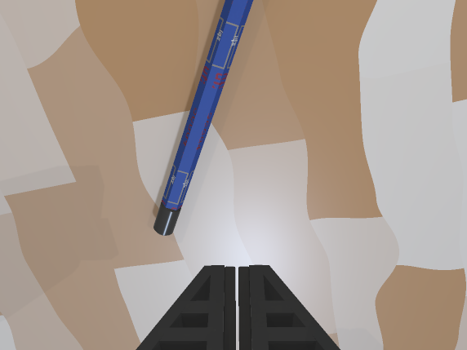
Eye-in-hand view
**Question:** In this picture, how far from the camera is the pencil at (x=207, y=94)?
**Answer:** 17.9 centimetres.

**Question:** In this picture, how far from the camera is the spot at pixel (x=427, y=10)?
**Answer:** 17.5 centimetres.

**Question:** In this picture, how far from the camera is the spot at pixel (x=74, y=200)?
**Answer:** 21.1 centimetres.

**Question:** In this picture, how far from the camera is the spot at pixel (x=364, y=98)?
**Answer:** 19.1 centimetres.

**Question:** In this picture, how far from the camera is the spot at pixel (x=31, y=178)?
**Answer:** 20.5 centimetres.

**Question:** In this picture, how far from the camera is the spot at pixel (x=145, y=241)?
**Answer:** 22.3 centimetres.

